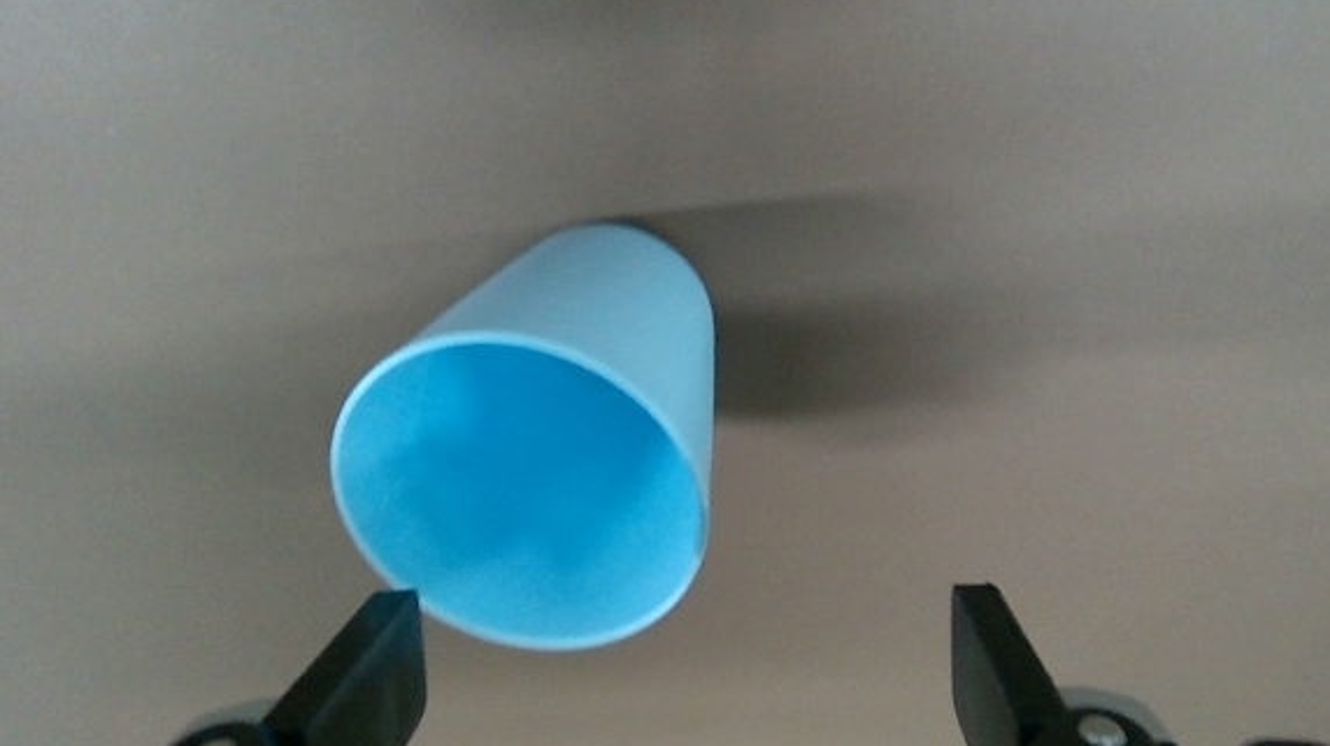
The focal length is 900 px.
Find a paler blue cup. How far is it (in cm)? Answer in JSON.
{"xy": [524, 454], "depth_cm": 23.0}
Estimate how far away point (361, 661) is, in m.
0.126
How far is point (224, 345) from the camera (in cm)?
27.2
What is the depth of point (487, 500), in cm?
21.7
